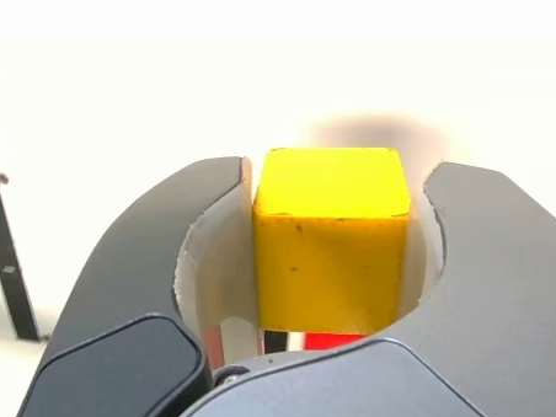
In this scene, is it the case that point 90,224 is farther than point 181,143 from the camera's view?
Yes

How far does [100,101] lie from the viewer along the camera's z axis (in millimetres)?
256

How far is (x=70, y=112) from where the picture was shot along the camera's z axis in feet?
0.858

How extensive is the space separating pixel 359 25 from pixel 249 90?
6.2 centimetres

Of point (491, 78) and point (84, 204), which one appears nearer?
point (491, 78)

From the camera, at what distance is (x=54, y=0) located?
0.762 ft

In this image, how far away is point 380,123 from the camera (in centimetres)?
24.9

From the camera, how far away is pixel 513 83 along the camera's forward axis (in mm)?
233

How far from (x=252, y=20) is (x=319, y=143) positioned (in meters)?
0.071

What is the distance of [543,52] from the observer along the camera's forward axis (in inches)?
8.87

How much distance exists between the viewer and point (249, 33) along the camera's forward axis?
9.15 inches

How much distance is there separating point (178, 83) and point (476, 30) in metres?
0.145

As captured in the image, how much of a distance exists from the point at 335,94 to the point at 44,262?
22.2cm

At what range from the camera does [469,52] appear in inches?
8.97

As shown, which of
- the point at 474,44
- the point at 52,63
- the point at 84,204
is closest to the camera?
the point at 474,44

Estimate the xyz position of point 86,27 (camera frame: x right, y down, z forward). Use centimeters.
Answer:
(-9.7, -9.2, 23.8)

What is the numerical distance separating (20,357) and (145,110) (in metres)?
0.243

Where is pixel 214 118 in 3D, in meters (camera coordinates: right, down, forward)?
(-0.034, -0.048, 0.256)

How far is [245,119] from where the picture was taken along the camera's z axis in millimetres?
254

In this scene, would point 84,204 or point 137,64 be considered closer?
point 137,64

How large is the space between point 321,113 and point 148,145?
9.8 centimetres

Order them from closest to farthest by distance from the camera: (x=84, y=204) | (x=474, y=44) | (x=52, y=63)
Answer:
(x=474, y=44)
(x=52, y=63)
(x=84, y=204)

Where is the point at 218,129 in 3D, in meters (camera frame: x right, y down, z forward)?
(-0.032, -0.043, 0.258)
